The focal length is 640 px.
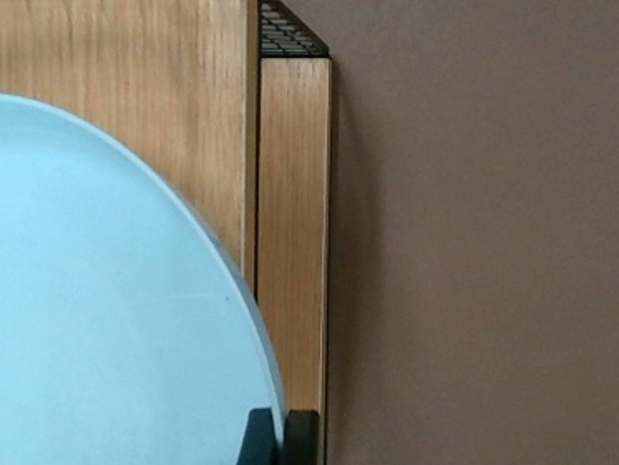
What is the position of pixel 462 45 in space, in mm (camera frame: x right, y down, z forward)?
(79, -97, 328)

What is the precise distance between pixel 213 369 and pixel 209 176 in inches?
2.37

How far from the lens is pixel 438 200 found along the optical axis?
1.116 feet

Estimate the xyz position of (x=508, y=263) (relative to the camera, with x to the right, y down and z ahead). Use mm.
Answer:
(105, 16, 337)

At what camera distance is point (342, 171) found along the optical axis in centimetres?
34.2

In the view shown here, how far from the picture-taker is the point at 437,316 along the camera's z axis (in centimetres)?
34.6

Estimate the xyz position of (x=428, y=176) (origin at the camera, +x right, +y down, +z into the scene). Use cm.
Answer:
(6.4, -3.0, 34.0)

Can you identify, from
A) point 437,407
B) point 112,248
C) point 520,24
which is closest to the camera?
point 112,248

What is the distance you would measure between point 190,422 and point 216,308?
0.105 ft

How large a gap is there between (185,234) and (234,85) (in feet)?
0.176

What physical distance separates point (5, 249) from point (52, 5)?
7.8cm

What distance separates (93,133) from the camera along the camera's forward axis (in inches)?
6.25

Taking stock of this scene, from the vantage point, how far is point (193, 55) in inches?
7.53

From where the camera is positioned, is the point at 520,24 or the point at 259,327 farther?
the point at 520,24

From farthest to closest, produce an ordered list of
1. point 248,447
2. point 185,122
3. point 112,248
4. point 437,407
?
point 437,407 → point 185,122 → point 112,248 → point 248,447

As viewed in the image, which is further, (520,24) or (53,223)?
(520,24)

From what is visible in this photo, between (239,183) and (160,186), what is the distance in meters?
0.041

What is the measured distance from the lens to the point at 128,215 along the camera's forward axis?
0.543 feet

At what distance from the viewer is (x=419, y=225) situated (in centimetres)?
34.3

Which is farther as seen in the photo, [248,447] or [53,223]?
[53,223]

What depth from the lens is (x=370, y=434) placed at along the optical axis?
0.357 metres

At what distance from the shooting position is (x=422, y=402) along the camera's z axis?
350mm

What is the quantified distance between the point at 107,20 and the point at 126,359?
0.335 ft
